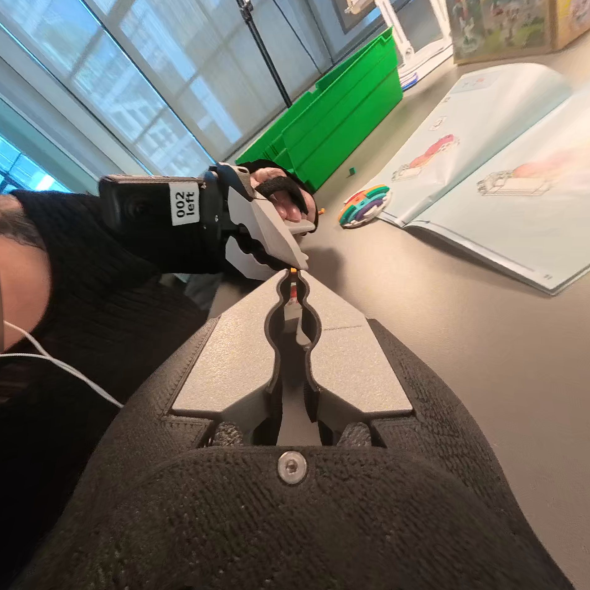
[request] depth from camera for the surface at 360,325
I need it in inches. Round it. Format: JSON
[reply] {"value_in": 4}
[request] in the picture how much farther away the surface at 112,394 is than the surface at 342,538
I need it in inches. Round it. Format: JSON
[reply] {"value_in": 8}
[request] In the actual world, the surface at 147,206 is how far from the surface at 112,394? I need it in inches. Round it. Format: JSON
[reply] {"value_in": 7}
